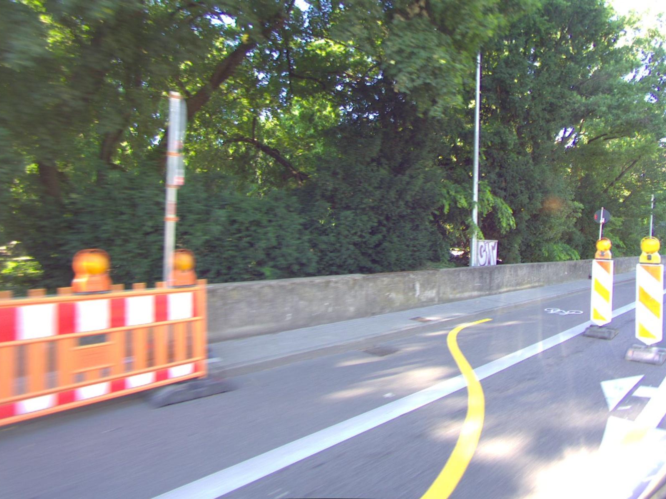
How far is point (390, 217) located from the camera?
10872 millimetres

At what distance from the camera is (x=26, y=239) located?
6509 mm

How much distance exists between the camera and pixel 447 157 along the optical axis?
1523 cm

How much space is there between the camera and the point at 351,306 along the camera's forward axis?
24.7 feet

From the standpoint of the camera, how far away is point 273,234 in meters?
7.42

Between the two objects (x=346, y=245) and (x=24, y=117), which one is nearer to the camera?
(x=24, y=117)

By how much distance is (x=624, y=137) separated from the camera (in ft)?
82.8

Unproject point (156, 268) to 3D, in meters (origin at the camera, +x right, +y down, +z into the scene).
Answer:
(-2.74, 0.29, 6.39)

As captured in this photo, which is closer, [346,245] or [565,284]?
[346,245]

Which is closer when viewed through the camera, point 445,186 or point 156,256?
point 156,256

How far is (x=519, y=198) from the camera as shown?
13.9m

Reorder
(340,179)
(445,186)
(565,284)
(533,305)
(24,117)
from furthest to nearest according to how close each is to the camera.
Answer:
(565,284) → (445,186) → (533,305) → (340,179) → (24,117)

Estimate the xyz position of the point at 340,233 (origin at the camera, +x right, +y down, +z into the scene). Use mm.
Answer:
(165, -351, 9365)

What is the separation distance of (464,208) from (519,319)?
5.70m

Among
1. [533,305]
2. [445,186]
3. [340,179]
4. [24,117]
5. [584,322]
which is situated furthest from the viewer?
[445,186]

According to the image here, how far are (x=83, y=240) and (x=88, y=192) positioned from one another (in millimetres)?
765

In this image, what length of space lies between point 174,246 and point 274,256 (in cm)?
181

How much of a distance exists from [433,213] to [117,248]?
812 cm

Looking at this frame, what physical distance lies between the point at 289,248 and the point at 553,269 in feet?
36.2

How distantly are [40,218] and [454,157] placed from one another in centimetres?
1346

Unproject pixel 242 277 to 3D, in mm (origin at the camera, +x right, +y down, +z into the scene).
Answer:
(-1606, 486, 7354)

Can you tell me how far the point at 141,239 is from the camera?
6.32m

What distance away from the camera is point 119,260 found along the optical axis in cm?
617
